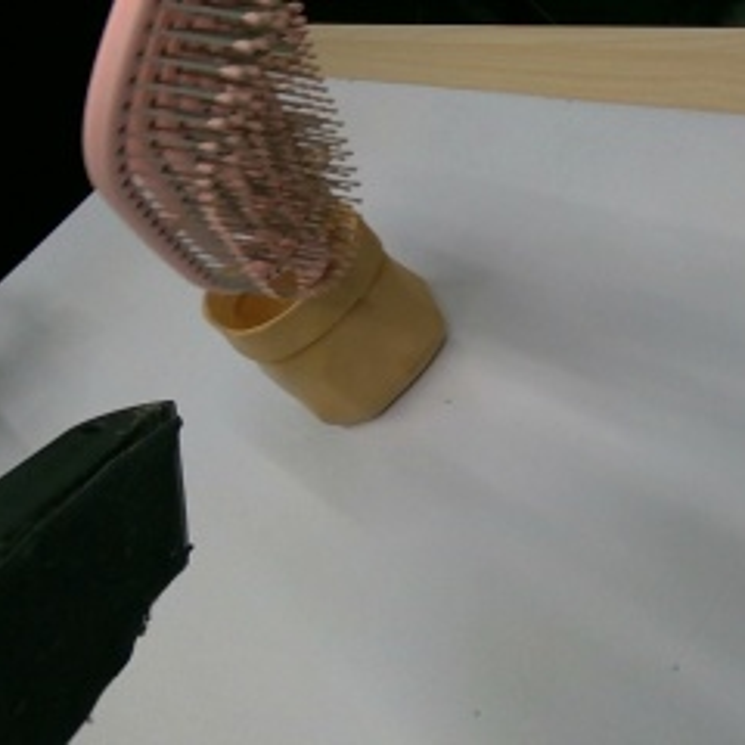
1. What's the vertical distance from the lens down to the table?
The camera is at 231 mm.
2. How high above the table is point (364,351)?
Its height is 38 mm.
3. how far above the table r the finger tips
The tips are 141 mm up.
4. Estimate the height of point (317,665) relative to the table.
It's 0 mm up.
